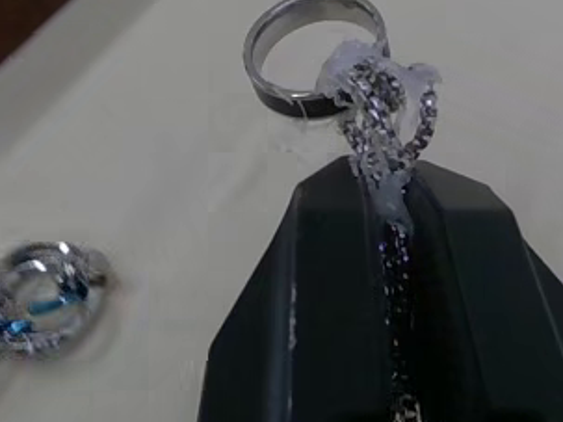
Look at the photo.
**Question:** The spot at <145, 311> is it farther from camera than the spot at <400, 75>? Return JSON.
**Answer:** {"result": true}

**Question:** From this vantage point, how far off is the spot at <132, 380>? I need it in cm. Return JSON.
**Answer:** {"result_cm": 13}

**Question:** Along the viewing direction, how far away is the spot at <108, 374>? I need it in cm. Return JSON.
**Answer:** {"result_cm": 13}

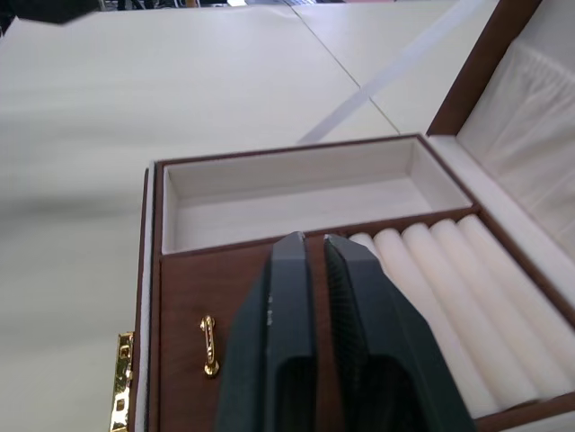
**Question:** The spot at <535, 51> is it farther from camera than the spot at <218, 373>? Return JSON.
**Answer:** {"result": true}

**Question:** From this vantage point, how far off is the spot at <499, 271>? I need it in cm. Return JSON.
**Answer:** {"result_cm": 15}

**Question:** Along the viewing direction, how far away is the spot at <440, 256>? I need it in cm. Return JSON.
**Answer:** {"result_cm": 16}

